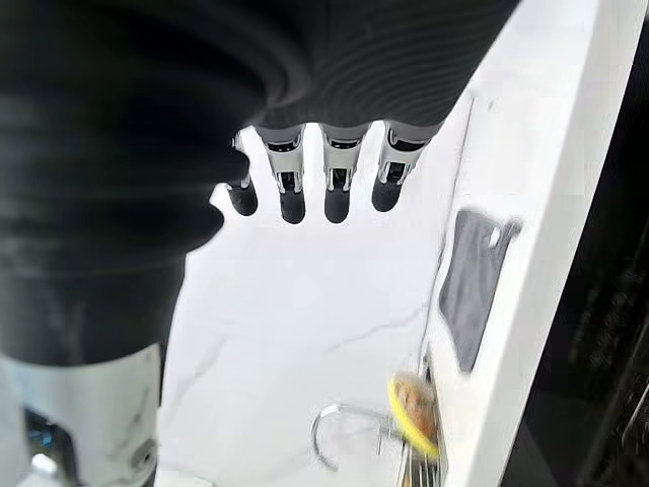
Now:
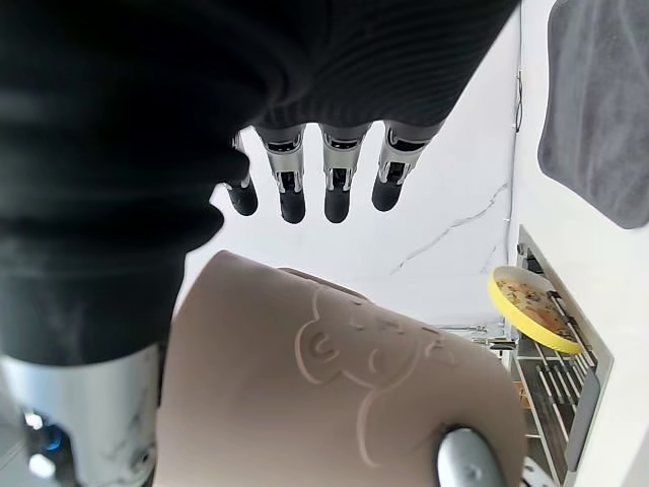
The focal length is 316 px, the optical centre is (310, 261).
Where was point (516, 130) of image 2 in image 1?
[437, 270]
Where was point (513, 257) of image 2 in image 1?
[421, 364]
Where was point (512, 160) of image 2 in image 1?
[431, 291]
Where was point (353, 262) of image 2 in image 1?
[298, 336]
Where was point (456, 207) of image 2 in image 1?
[387, 314]
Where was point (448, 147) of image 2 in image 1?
[388, 268]
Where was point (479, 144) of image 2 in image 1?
[410, 272]
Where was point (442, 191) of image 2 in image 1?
[379, 298]
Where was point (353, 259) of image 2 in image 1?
[298, 333]
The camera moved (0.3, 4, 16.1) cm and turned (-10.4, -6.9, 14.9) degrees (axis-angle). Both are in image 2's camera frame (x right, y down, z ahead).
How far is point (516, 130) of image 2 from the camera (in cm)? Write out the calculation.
Match in image 1: (437, 270)
Lens distortion: small
Without the rotation = (437, 270) rotated by (10.4, 6.9, -14.9) degrees = (477, 171)
Parallax in y = 171 − 130 = 41 px
Pixels from centre = 171 − 261 = -90 px
Depth = (focal length × move down − pixels from centre × move ahead) ÷ parallax = (316 × 4 − (-90) × 16.1) ÷ 41 = (1264 − (-1449)) ÷ 41 = 2713 ÷ 41 = 66.2 cm
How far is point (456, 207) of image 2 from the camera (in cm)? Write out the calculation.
Match in image 1: (387, 314)
Lens distortion: small
Without the rotation = (387, 314) rotated by (10.4, 6.9, -14.9) degrees = (432, 230)
Parallax in x = 432 − 456 = -24 px
Pixels from centre = 432 − 310 = 122 px
Depth = (focal length × move right − pixels from centre × move ahead) ÷ parallax = (316 × 0.3 − 122 × 16.1) ÷ (-24) = (94.8 − 1964.2) ÷ (-24) = -1869.4 ÷ (-24) = 77.9 cm
